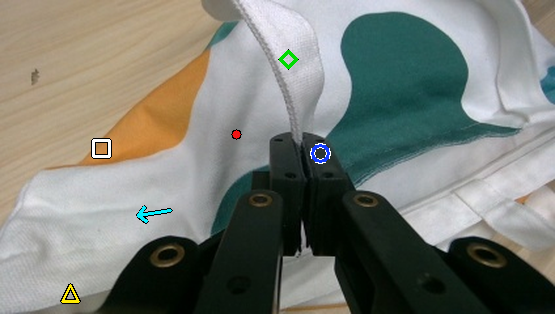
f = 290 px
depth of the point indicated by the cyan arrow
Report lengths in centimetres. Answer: About 17.5 centimeters.
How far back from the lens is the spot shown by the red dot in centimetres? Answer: I'd say 19.0 centimeters.
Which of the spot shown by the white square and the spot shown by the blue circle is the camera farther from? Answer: The spot shown by the white square, it's more distant.
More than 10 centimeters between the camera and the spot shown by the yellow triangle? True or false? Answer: true
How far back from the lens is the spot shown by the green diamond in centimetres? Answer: About 9.7 centimeters.
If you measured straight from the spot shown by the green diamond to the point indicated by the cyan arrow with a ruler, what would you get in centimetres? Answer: My estimate is 13.8 centimeters.
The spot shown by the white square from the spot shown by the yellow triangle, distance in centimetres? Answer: Roughly 8.1 centimeters.
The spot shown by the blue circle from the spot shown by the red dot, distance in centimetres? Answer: Somewhere around 10.0 centimeters.
